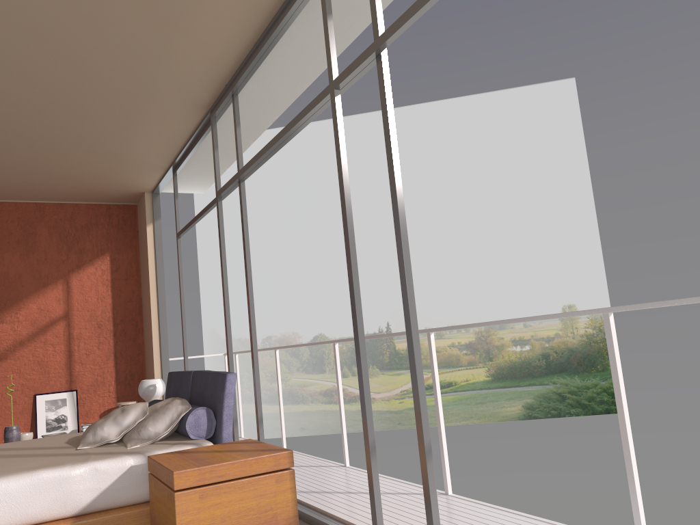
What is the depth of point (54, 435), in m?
6.833
